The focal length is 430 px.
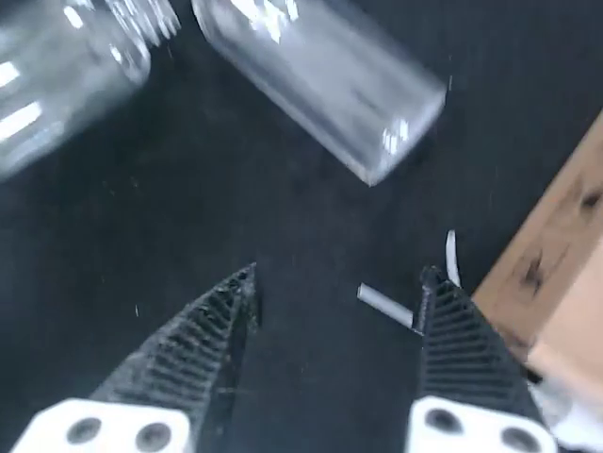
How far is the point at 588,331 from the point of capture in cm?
14.9

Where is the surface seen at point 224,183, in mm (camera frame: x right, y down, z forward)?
(-31, -16, 188)

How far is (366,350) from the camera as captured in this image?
0.641 feet

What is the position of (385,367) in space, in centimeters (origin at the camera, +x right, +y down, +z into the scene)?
(4.1, 6.7, 19.6)

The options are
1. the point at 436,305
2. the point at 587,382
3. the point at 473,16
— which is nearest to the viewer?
the point at 436,305

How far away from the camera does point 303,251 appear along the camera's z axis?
0.191 metres

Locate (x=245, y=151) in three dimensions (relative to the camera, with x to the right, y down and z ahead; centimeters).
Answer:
(-2.2, -3.0, 18.6)

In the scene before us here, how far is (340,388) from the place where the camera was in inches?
7.77

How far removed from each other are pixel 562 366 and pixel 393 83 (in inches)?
4.48

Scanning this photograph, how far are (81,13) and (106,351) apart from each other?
0.474 feet

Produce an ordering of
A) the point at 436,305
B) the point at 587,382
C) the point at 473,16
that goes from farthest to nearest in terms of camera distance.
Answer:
the point at 473,16 → the point at 587,382 → the point at 436,305

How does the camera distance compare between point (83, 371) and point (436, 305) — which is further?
point (83, 371)

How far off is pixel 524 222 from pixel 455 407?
0.141 m

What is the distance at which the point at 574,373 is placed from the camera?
0.476 feet

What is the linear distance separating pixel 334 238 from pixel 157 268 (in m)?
0.080

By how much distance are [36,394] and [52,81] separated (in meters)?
0.139

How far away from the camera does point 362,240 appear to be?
0.190 meters

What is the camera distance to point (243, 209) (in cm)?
18.9

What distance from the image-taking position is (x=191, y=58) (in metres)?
0.183

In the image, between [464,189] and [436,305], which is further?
[464,189]

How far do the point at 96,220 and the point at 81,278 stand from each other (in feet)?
0.090

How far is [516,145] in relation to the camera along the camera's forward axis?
0.190 metres
